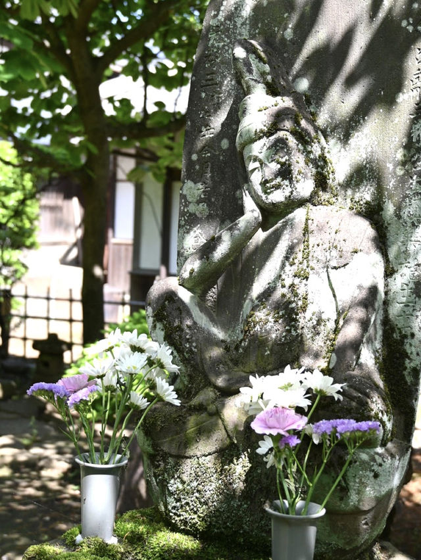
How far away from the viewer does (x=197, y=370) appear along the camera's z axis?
2688mm

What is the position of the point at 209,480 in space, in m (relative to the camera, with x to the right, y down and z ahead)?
(0.00, 0.73, 2.42)

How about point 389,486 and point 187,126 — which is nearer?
point 389,486

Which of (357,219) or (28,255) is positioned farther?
(28,255)

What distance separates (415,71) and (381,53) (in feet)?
0.57

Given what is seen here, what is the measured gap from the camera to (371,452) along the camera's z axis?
7.33ft

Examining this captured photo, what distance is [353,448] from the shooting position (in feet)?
6.15

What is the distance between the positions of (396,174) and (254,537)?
1499 mm

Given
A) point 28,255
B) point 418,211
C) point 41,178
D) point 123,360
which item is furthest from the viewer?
point 28,255

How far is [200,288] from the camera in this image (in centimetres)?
278

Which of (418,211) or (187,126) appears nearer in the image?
(418,211)

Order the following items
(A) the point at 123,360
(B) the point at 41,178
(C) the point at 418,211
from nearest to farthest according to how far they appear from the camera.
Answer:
1. (A) the point at 123,360
2. (C) the point at 418,211
3. (B) the point at 41,178

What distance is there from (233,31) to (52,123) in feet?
13.0

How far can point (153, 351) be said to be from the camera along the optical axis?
232 cm

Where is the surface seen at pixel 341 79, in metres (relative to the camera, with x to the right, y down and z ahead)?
(0.56, -0.85, 2.82)

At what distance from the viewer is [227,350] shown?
2721 millimetres

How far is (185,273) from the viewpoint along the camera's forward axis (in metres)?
2.75

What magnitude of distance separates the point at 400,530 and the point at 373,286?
2711 millimetres

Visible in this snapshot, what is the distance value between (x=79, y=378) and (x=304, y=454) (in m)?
0.80

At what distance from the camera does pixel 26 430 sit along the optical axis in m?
6.66

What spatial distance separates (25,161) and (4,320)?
3098 mm

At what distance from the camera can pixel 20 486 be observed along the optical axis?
17.3 ft

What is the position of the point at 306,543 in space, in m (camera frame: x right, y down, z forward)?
(0.27, 0.75, 1.89)
